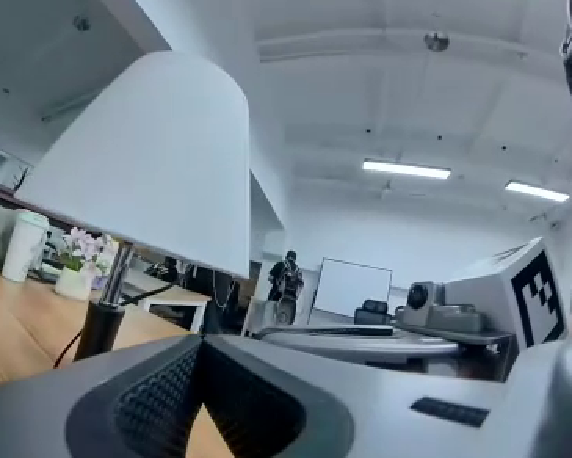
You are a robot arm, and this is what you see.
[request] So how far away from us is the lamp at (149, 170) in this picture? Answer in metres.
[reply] The camera is 0.11 m from the lamp at (149, 170).
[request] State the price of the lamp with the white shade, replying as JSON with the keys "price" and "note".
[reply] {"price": null, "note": "The price can't be told from the photo."}
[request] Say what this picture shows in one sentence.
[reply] A wide-angle view of an indoor workspace shows a table lamp with a white shade on a wooden table, with gripper parts in the foreground and a person standing in the background.
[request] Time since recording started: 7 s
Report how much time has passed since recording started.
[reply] 7 s have passed since recording started.
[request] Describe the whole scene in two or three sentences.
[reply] A lamp with a large white shade stands on a wooden table at the left, near a pale cup and a small pot of pink and white flowers. Grey gripper parts fill the bottom of the view, and a black-and-white square marker is at the right. Behind them is a white-walled room with a standing person, a whiteboard, a dark chair and bright ceiling lights.
